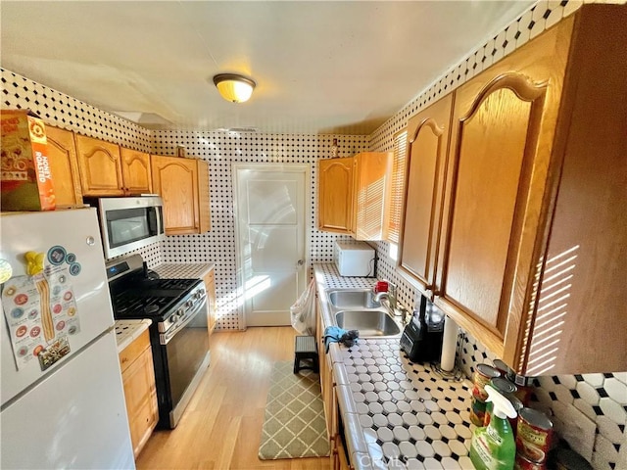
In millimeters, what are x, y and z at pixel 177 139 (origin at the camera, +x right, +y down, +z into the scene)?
(-1475, -1038, 2746)

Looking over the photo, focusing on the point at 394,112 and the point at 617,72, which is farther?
the point at 394,112

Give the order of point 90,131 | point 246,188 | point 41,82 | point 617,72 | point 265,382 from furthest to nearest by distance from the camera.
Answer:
1. point 246,188
2. point 265,382
3. point 90,131
4. point 41,82
5. point 617,72

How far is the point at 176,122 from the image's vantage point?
2438 mm

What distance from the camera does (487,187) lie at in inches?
27.0

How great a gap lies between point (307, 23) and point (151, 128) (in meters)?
2.40

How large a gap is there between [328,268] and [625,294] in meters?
2.36

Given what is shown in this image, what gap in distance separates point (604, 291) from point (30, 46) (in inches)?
87.5

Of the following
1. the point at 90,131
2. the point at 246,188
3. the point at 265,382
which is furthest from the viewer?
the point at 246,188

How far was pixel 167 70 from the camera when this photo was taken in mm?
1333

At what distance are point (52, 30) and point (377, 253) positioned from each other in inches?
98.7

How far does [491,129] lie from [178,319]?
2.13m

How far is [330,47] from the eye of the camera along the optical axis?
110 cm

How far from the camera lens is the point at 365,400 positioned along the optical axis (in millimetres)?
1059

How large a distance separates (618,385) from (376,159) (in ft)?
5.64

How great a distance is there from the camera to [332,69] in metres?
1.30

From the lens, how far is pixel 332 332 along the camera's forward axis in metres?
1.51

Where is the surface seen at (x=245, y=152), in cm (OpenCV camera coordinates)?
(-76, -93, 283)

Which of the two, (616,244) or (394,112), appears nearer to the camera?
(616,244)

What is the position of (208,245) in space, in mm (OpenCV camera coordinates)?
(-1233, 120, 2957)

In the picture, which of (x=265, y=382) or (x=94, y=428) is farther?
(x=265, y=382)

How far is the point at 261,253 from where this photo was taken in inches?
121

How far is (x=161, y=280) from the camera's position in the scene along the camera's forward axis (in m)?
2.31
